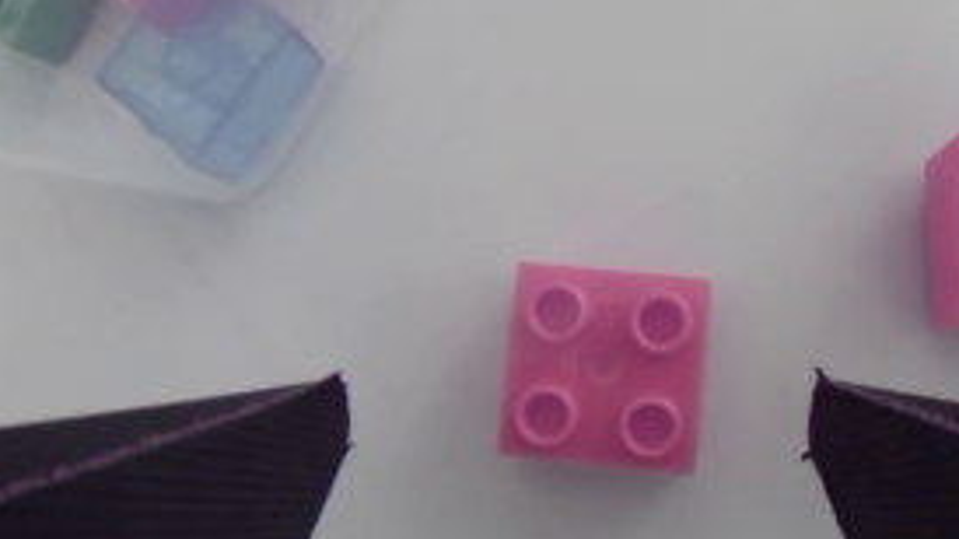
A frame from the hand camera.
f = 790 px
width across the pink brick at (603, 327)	3 cm.
